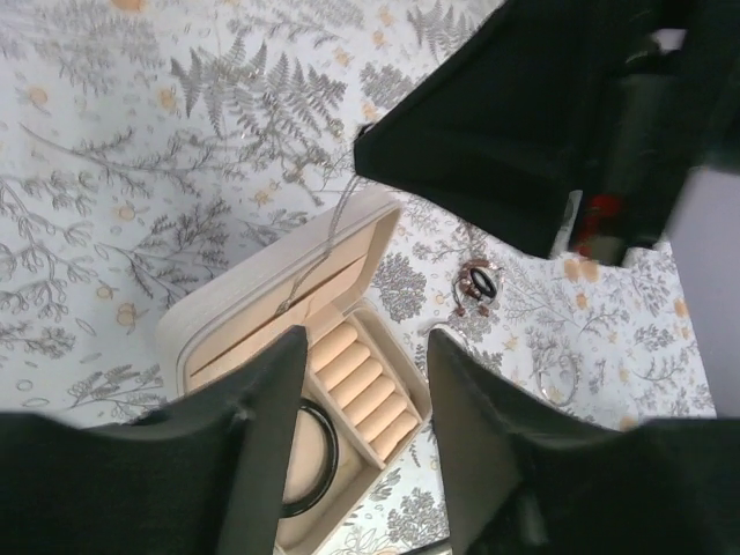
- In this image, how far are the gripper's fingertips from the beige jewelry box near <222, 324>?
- ~7.1 cm.
